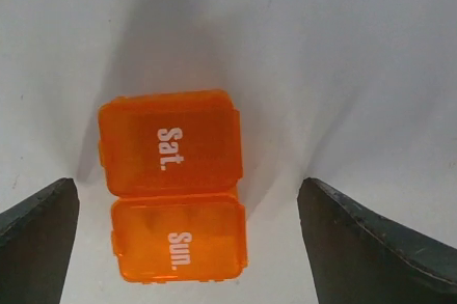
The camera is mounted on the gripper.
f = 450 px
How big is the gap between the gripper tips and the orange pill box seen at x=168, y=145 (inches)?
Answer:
1.1
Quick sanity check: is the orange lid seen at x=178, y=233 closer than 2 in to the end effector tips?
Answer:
Yes.
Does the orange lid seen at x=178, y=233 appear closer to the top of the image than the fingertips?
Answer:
No.
